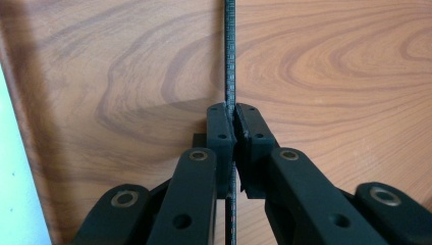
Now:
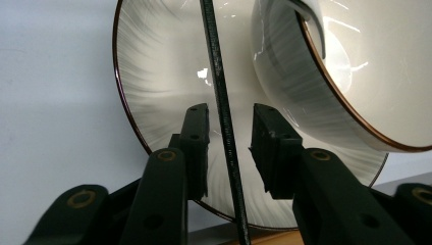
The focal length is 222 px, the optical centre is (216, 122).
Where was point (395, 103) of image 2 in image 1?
out of view
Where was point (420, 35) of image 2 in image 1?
out of view
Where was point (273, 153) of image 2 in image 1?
on the gripper
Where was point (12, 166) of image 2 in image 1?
out of view
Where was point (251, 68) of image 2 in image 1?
out of view
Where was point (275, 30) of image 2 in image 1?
out of view
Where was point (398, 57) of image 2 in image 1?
out of view
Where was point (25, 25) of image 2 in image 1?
out of view
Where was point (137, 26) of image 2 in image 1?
out of view
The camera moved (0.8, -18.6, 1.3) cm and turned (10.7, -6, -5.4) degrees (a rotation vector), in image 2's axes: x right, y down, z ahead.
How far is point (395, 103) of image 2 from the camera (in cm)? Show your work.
Match in image 1: out of view, so can't triangulate
Depth ~ 12.1 cm
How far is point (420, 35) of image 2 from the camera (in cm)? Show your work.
Match in image 1: out of view, so can't triangulate
Depth ~ 12.2 cm
